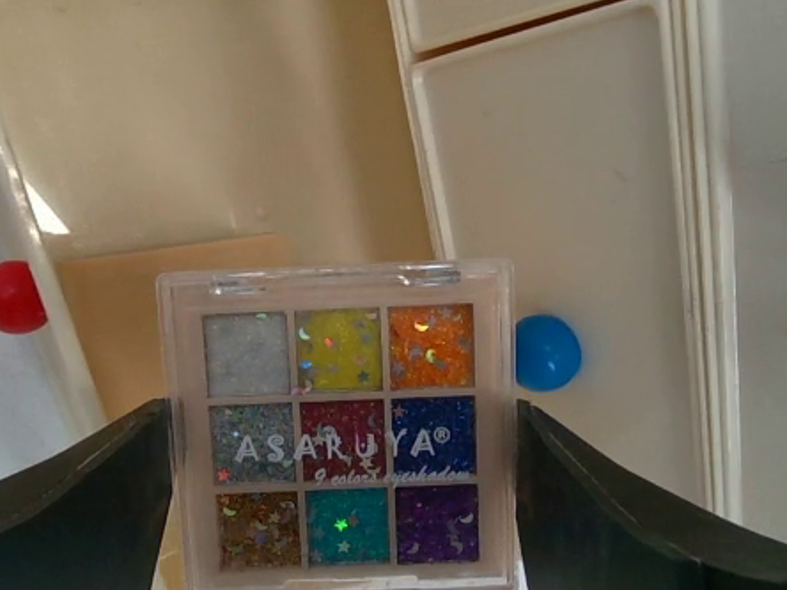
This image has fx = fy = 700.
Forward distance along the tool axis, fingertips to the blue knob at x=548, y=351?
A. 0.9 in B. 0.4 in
A
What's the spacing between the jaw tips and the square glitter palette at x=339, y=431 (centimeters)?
0.9 cm.
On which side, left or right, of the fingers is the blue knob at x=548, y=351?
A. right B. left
A
